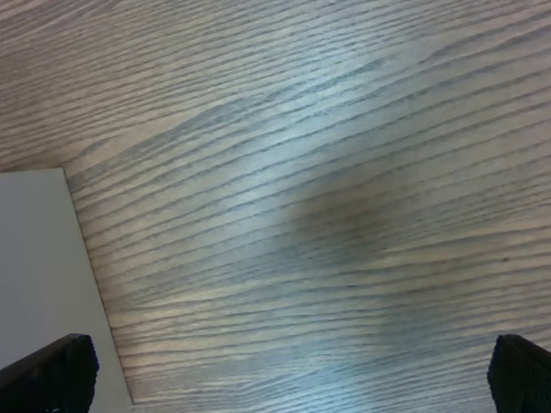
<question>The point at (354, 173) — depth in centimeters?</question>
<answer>Around 26.7 centimetres.</answer>
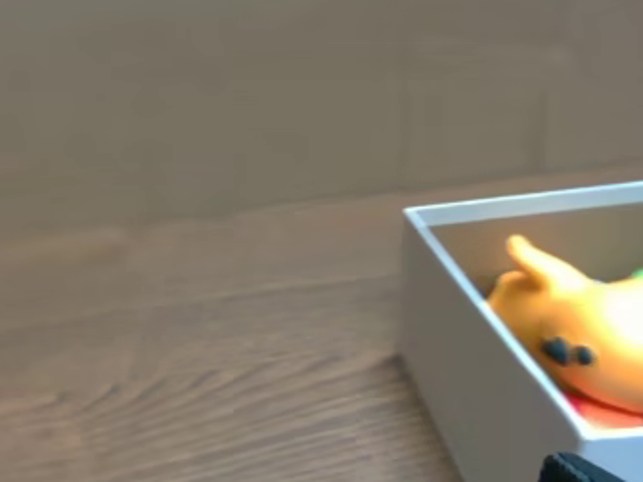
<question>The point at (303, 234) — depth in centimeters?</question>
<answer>Around 57.2 centimetres.</answer>
